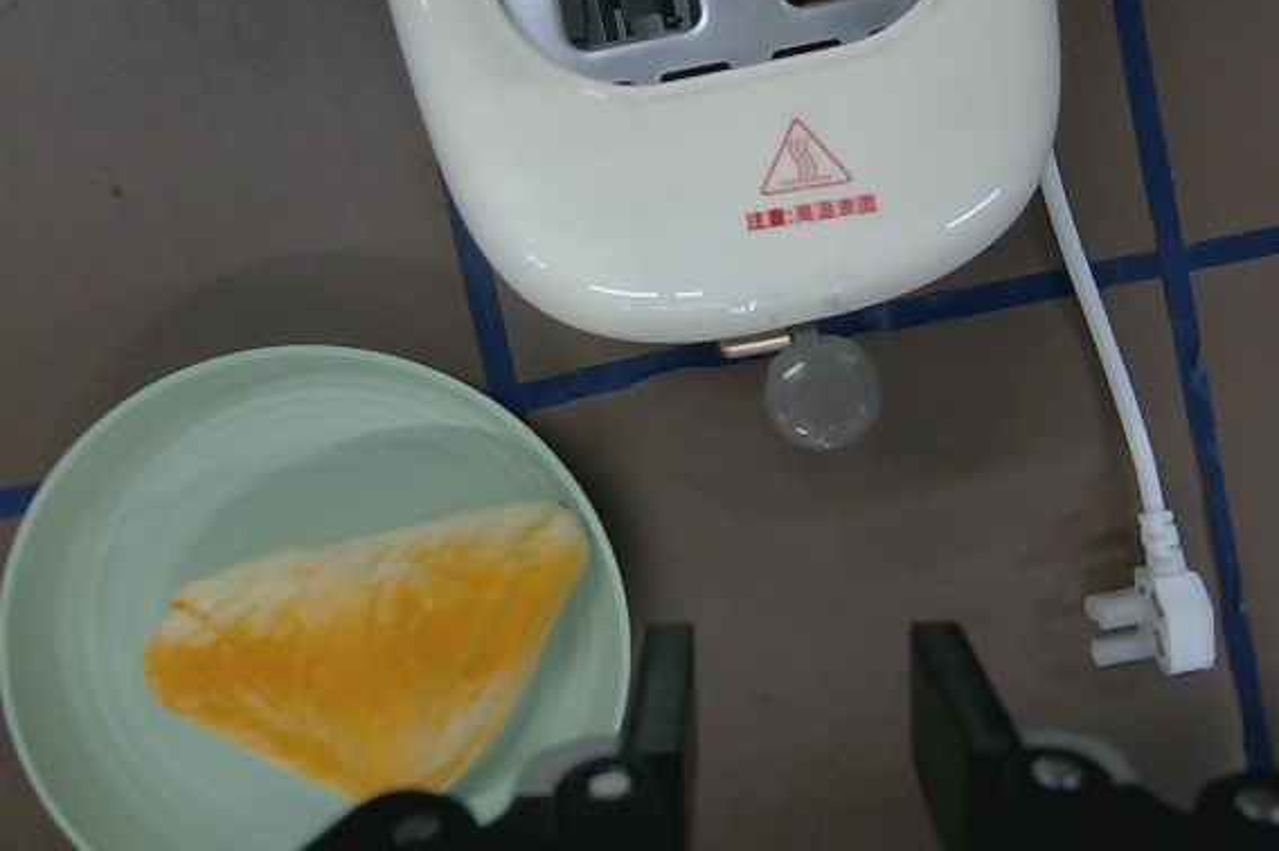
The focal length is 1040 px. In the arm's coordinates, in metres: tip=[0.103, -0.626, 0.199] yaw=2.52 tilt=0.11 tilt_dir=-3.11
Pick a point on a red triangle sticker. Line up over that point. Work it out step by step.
Red triangle sticker: pixel (802, 165)
Going straight down, the gripper lands at: (710, 467)
Offset right in the image ≈ 0.008 m
Offset up in the image ≈ 0.086 m
Image right, in the arm's axes = (cos(yaw), sin(yaw)) = (cos(2.52), sin(2.52)) = (-0.813, 0.582)
Image up, in the arm's axes = (-sin(yaw), cos(yaw)) = (-0.582, -0.813)
Move = offset right × image right + offset up × image up = 0.008 × (-0.813, 0.582) + 0.086 × (-0.582, -0.813) = (-0.057, -0.065) m
Target = tip + move = (0.103, -0.626) + (-0.057, -0.065) = (0.046, -0.691) m
Length of the move = √((-0.057)² + (-0.065)²) = 0.086 m
Lined up before moving (within 0.02 m)? 0.086 ≥ 0.02, so no
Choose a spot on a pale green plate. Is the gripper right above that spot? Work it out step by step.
Pale green plate: pixel (257, 451)
Going straight down, the gripper lands at: (710, 467)
Offset right in the image ≈ -0.150 m
Offset up in the image ≈ 0.012 m
Image right, in the arm's axes = (cos(yaw), sin(yaw)) = (cos(2.52), sin(2.52)) = (-0.813, 0.582)
Image up, in the arm's axes = (-sin(yaw), cos(yaw)) = (-0.582, -0.813)
Move = offset right × image right + offset up × image up = -0.150 × (-0.813, 0.582) + 0.012 × (-0.582, -0.813) = (0.115, -0.097) m
Target = tip + move = (0.103, -0.626) + (0.115, -0.097) = (0.218, -0.723) m
Length of the move = √(0.115² + (-0.097)²) = 0.150 m
Lined up (within 0.02 m)? 0.150 ≥ 0.02, so no
